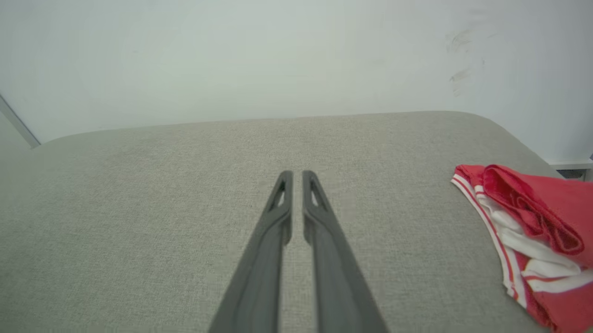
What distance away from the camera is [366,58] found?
1.833ft

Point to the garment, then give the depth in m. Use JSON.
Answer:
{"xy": [532, 231], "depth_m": 0.193}

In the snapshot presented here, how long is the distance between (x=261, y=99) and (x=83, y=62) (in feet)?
1.78

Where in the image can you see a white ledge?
[572, 165]

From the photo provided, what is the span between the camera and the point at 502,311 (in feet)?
0.57

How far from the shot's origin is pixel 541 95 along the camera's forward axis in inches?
21.88

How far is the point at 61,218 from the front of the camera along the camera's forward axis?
300 millimetres

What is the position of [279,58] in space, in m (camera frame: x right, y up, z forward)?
(-0.041, 0.271, 0.579)

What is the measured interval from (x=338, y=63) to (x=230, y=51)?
27.8 cm

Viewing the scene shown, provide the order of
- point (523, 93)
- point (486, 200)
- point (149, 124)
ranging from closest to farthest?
1. point (486, 200)
2. point (523, 93)
3. point (149, 124)

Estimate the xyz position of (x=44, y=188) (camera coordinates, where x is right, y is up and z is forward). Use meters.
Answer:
(-0.427, -0.042, 0.364)

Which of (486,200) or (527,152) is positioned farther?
(527,152)

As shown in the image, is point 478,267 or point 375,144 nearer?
point 478,267

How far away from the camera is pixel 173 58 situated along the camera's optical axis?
60.5 centimetres

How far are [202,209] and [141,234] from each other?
0.239ft

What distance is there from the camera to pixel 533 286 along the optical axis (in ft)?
0.57

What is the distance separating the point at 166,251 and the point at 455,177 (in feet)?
1.18

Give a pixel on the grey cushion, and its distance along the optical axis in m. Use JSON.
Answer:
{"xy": [138, 208], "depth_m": 0.298}

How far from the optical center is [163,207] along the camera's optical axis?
29.5 cm

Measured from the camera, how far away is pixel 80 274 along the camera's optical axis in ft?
0.77
